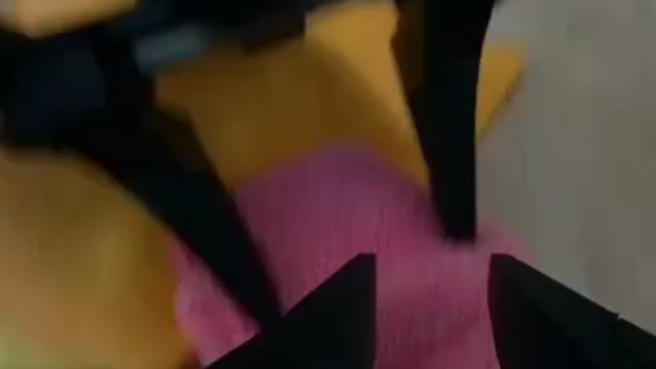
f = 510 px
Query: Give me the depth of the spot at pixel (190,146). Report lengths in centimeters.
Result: ~14 cm
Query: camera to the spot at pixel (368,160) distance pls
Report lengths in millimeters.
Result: ~175 mm
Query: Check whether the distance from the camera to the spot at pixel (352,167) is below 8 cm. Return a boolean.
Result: False
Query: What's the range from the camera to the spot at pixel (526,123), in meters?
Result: ~0.21 m
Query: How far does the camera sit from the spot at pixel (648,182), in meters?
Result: ~0.18 m
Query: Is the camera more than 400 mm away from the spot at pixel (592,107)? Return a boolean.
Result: False
